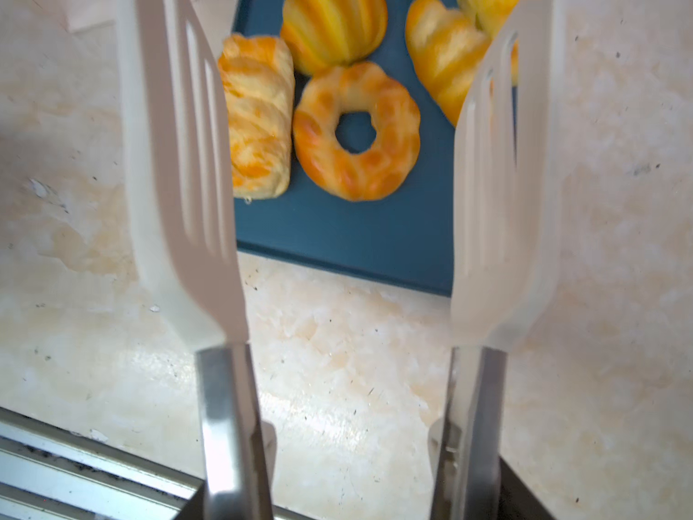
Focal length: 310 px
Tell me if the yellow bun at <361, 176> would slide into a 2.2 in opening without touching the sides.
No
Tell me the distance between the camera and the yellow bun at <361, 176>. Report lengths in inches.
9.7
